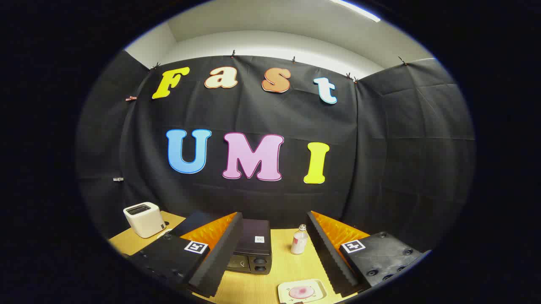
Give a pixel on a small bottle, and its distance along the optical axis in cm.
column 299, row 240, 45 centimeters
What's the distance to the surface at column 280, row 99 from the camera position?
around 86 centimeters
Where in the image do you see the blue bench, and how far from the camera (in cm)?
There isn't a blue bench in this view.
